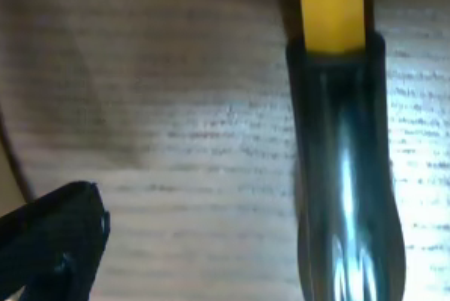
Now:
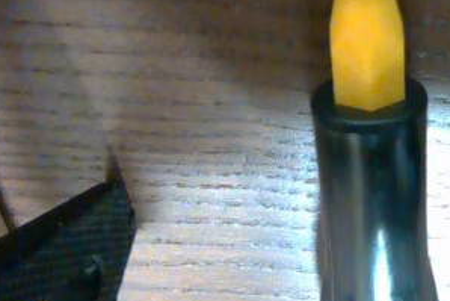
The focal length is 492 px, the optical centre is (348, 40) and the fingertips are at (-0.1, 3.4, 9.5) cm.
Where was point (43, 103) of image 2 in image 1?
[49, 61]
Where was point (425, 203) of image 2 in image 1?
[386, 143]
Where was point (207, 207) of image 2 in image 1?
[196, 155]
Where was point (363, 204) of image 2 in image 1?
[330, 138]
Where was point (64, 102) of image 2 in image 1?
[67, 59]
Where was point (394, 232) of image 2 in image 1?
[358, 162]
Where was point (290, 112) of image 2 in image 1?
[269, 66]
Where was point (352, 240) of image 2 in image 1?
[321, 174]
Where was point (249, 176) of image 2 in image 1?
[233, 125]
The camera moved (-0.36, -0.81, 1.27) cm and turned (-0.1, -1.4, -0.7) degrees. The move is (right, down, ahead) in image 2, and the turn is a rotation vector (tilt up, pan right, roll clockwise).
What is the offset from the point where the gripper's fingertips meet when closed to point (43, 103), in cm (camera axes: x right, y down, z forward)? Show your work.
In image 1: (49, 61)
Lens distortion: small
Without the rotation = (49, 61) rotated by (0.1, 1.4, 0.7) degrees = (65, 56)
Disparity in y = 56 − 103 = -47 px
Pixels from centre = 56 − 40 = 16 px
Depth = (focal length × move down − pixels from centre × move ahead) / disparity = (492 × (-0.81) − 16 × 1.27) / (-47) = (-398.52 − 20.32) / (-47) = -418.84 / (-47) = 8.9 cm
Right of the camera = (x − centre x) × depth / focal length = (43 − 348) × 8.9 / 492 = -5.5 cm
Down from the camera = (y − centre y) × depth / focal length = (103 − 40) × 8.9 / 492 = 1.1 cm
Offset = (right, down, depth) − fingertips = (-5.5, 1.1, 8.9) − (-0.1, 3.4, 9.5) = (-5.4, -2.3, -0.6) cm
If I closed now, would that point be between the fingertips? no
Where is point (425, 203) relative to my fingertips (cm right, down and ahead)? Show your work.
In image 1: (386, 143)
Lens distortion: small
Without the rotation = (386, 143) rotated by (0.1, 1.4, 0.7) degrees = (397, 143)
Disparity in y = 143 − 203 = -60 px
Pixels from centre = 143 − 40 = 103 px
Depth = (focal length × move down − pixels from centre × move ahead) / disparity = (492 × (-0.81) − 103 × 1.27) / (-60) = (-398.52 − 130.81) / (-60) = -529.33 / (-60) = 8.8 cm
Right of the camera = (x − centre x) × depth / focal length = (425 − 348) × 8.8 / 492 = 1.4 cm
Down from the camera = (y − centre y) × depth / focal length = (203 − 40) × 8.8 / 492 = 2.9 cm
Offset = (right, down, depth) − fingertips = (1.4, 2.9, 8.8) − (-0.1, 3.4, 9.5) = (1.5, -0.5, -0.7) cm
If I closed now, would that point be between the fingertips? yes
